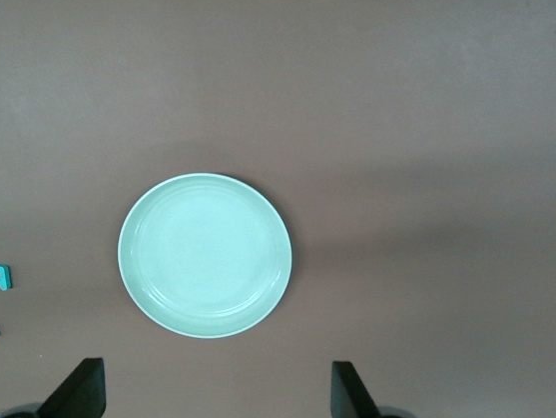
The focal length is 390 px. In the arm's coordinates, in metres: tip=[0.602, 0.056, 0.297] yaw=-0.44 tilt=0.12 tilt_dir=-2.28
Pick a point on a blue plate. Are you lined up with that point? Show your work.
Blue plate: at (206, 246)
Spot straight below the gripper: (243, 221)
Gap right in the image ≈ -0.044 m
Gap up in the image ≈ -0.029 m
Image right, in the arm's axes = (cos(yaw), sin(yaw)) = (cos(-0.44), sin(-0.44)) = (0.905, -0.426)
Image up, in the arm's axes = (-sin(yaw), cos(yaw)) = (0.426, 0.905)
Move = gap right × image right + gap up × image up = -0.044 × (0.905, -0.426) + (-0.029) × (0.426, 0.905) = (-0.052, -0.008) m
Goal = tip + move = (0.602, 0.056) + (-0.052, -0.008) = (0.550, 0.048) m
Distance to move = √((-0.052)² + (-0.008)²) = 0.053 m
Lined up (within 0.02 m)? 0.053 ≥ 0.02, so no
